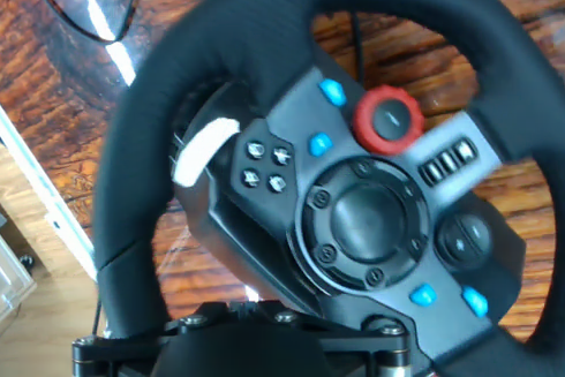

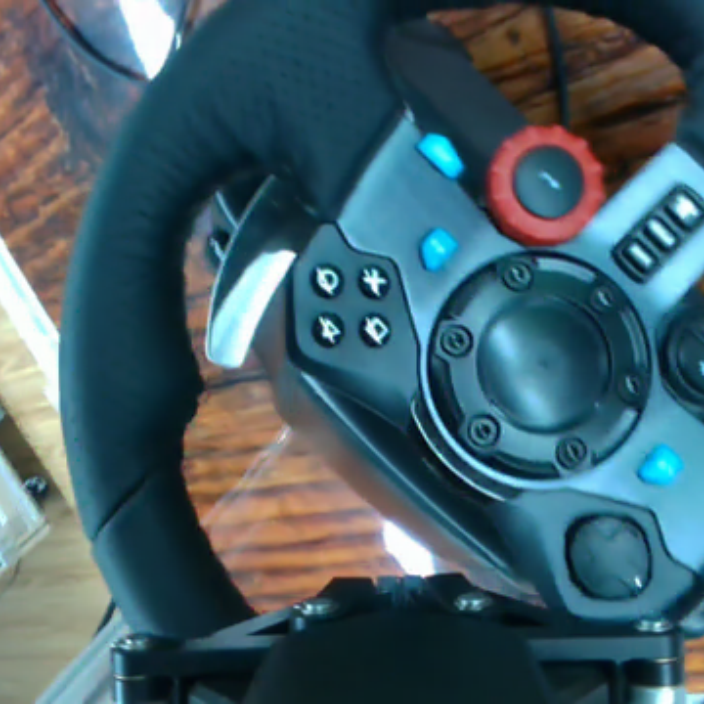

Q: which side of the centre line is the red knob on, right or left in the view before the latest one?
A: Right
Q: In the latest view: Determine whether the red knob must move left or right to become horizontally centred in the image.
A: Left
